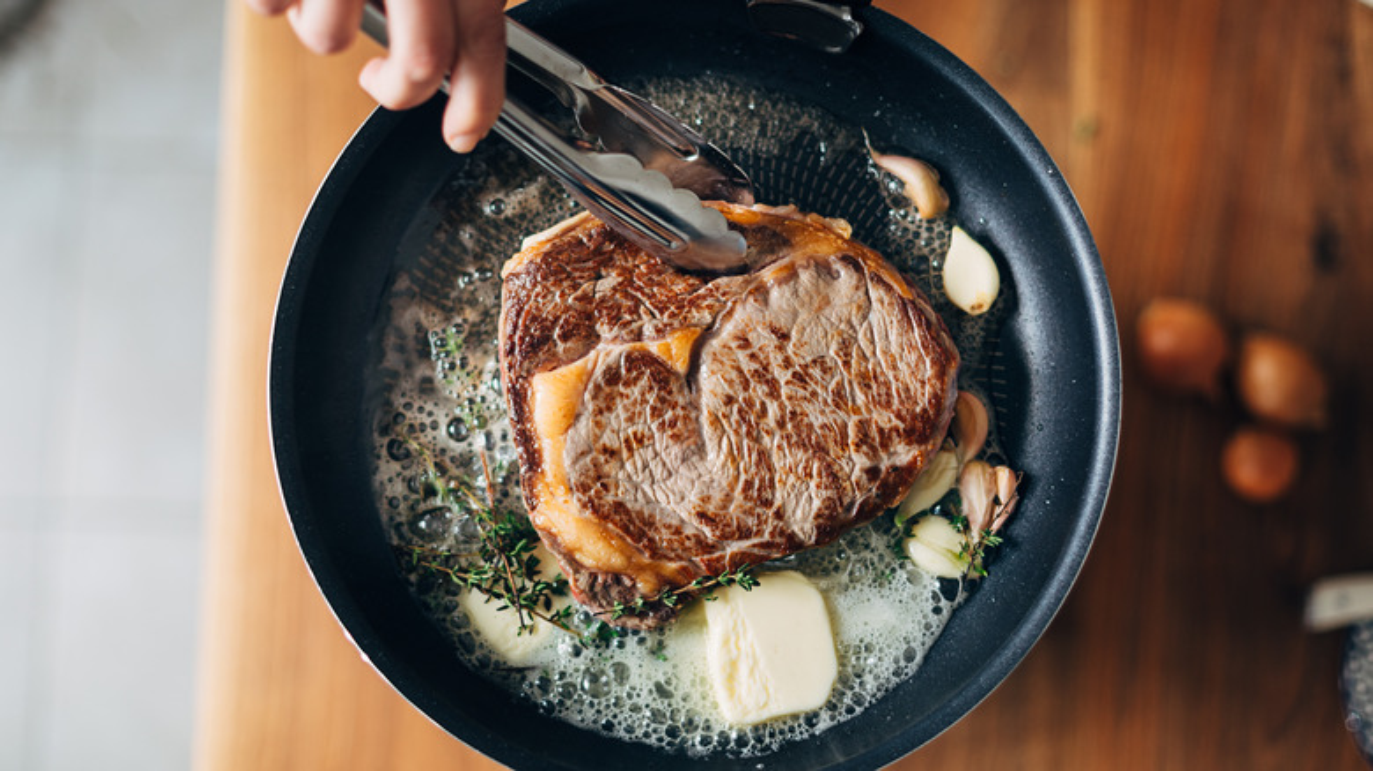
Now find how far the thyme sprig at 521,562 is from the steak at 712,398. Around 0.089m.
how far is it the pat of butter at 770,648 to the peeled garlic clove at 970,273 Around 0.153m.
How far away does the steak at 712,398 sit from the point where this was shot? Around 0.390m.
Give me the direct distance from the surface at 976,345 to the surface at 499,173. Around 0.187m.
What's the length of the vector from the surface at 646,639 to the surface at 1129,631? Around 0.181m.
Along the viewing direction, how far away is the thyme sprig at 521,562? Around 0.409m.
